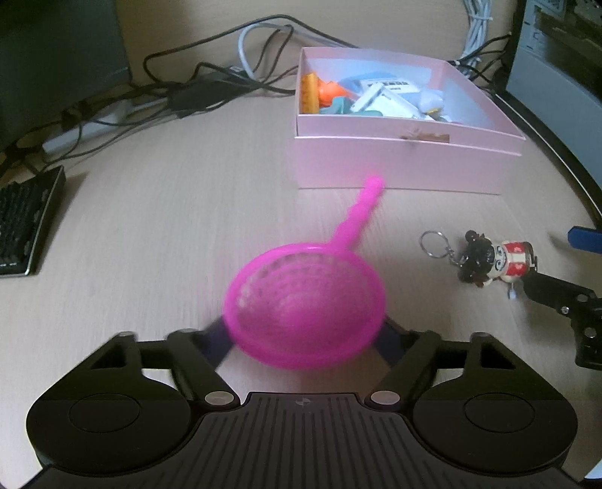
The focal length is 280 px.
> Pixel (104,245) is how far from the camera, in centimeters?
20 cm
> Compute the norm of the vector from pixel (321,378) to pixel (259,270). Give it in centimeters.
7 cm
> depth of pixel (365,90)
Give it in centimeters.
26 cm
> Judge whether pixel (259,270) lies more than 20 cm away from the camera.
No
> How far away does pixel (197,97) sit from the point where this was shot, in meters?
0.31 m
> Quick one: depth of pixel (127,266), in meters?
0.19 m
